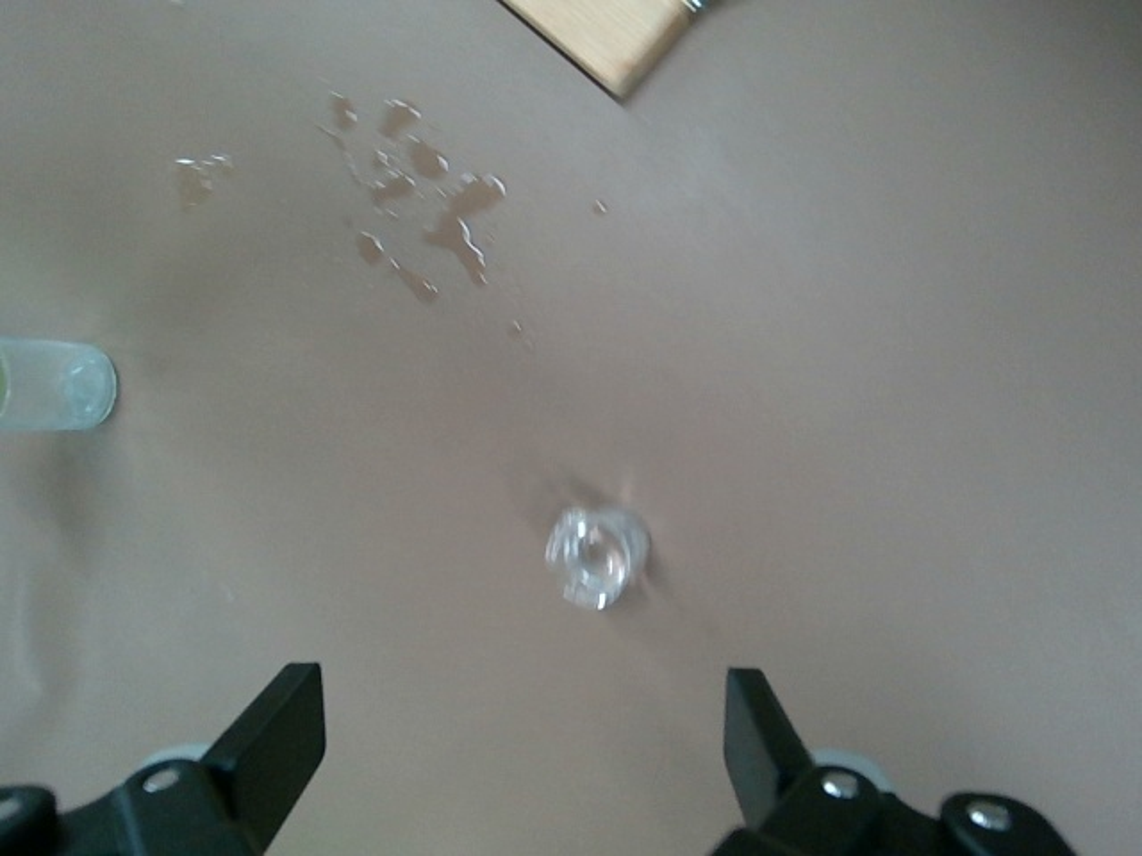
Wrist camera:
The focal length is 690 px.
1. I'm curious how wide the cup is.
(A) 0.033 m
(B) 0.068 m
B
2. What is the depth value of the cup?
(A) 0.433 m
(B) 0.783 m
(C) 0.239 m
A
